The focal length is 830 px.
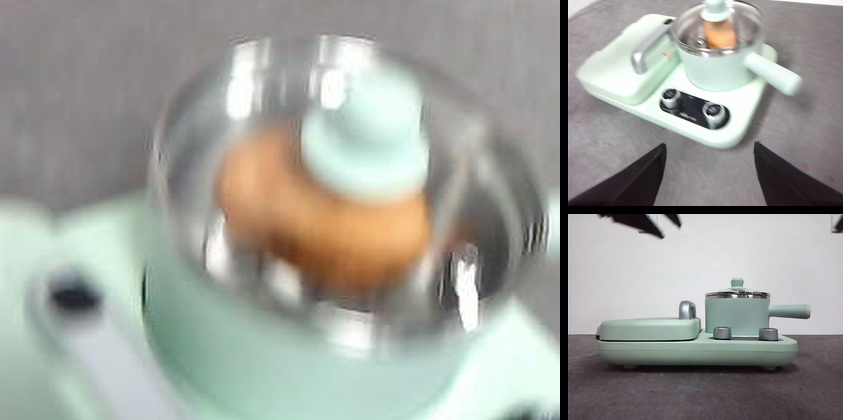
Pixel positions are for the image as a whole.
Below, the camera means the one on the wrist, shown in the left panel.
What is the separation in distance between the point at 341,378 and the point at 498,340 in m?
0.132

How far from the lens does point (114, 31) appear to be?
589 millimetres

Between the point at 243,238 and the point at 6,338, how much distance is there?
0.321ft

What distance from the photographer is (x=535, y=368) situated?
38.7 cm

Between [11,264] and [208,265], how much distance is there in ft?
0.341

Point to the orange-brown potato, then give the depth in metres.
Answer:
[324, 216], 0.324 metres

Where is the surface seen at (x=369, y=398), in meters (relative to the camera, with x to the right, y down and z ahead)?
(0.034, 0.072, 0.310)

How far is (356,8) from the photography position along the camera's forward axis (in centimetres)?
65.8

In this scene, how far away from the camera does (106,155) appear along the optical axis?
509 mm

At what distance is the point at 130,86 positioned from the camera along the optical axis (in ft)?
1.815

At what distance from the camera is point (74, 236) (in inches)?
15.30

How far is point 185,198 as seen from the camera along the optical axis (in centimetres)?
32.8

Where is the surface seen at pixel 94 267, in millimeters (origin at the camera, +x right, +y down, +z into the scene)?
(-84, 26, 379)

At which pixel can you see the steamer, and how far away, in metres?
(324, 324), 0.275 metres

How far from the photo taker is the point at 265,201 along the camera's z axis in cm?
33.0

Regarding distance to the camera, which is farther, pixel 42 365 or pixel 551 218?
pixel 551 218

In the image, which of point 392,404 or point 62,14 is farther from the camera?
point 62,14

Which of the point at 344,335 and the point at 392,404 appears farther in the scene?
the point at 392,404

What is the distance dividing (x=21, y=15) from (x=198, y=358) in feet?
1.169
